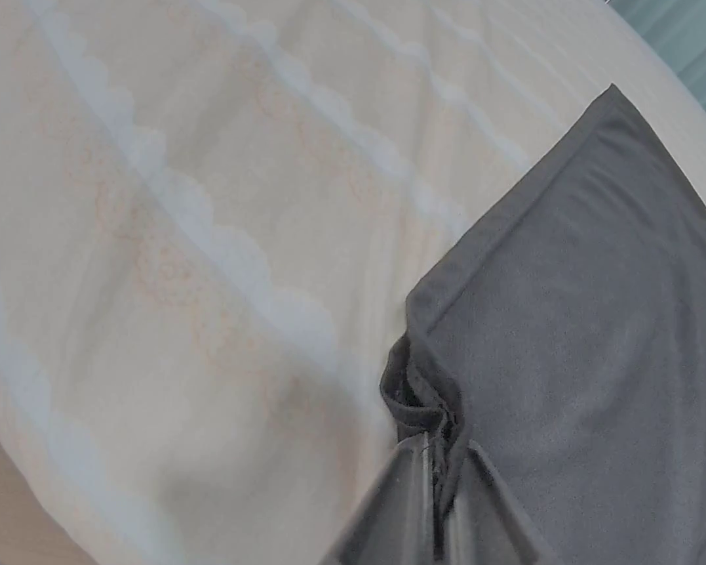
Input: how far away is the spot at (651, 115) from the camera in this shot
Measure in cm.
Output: 30.5 cm.
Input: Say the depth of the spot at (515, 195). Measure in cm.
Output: 15.4 cm.
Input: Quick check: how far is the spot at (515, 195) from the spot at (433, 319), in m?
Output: 0.085 m.
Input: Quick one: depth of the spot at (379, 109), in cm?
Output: 15.0 cm.
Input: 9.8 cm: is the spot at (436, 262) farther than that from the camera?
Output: Yep.
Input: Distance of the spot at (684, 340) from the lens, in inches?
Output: 6.0 in.
